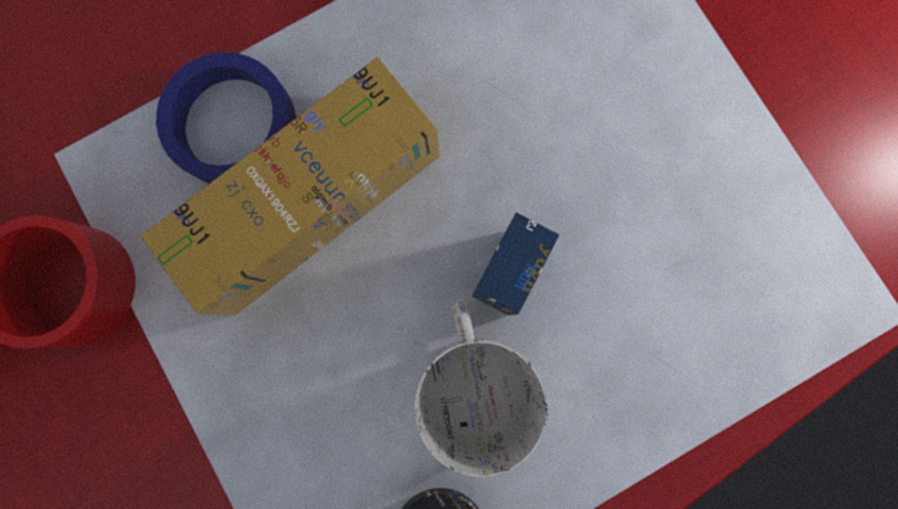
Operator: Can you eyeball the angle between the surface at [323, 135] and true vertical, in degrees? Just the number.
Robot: 90
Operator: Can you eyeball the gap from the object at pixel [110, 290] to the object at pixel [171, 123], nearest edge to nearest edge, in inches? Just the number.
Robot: 3
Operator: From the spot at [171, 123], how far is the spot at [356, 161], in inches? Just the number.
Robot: 6
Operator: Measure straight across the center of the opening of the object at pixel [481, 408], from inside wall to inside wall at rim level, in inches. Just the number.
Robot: 3
